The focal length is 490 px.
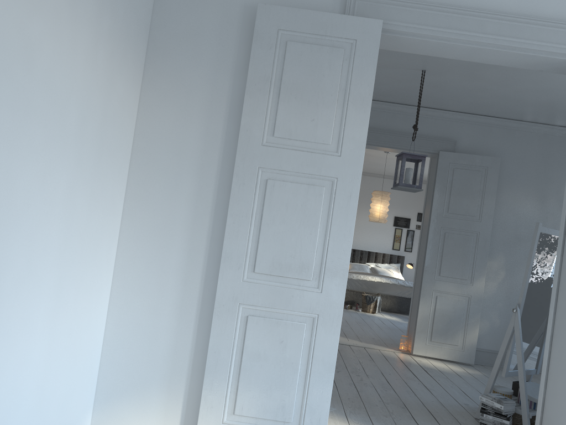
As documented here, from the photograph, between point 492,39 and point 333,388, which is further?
point 333,388

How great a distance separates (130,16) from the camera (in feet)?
7.73

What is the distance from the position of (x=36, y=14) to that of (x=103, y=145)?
0.76 m

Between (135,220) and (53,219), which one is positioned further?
(135,220)

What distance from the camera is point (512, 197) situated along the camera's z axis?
18.6ft

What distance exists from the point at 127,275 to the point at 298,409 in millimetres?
1144

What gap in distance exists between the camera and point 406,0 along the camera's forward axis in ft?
8.63

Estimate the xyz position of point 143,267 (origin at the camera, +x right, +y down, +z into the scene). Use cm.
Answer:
(-75, 25, 263)

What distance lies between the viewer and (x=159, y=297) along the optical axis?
262cm

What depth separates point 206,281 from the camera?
2.63 metres

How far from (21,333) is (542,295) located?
3468 millimetres

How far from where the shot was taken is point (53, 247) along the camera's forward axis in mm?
1899

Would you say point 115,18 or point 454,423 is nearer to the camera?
point 115,18

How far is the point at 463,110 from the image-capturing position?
18.1 feet

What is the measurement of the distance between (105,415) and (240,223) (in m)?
1.25

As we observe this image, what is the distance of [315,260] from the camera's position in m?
2.56

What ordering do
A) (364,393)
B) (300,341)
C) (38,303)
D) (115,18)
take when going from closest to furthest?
(38,303) < (115,18) < (300,341) < (364,393)

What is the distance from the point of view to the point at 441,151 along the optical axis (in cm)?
560

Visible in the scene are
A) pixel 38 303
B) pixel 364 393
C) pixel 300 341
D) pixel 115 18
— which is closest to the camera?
pixel 38 303

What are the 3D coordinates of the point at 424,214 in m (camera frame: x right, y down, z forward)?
(1.71, -0.08, 5.92)

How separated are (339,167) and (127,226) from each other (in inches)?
46.2

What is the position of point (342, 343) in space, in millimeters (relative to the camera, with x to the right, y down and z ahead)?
(690, 1401, 5643)

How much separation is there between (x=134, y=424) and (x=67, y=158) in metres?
1.50
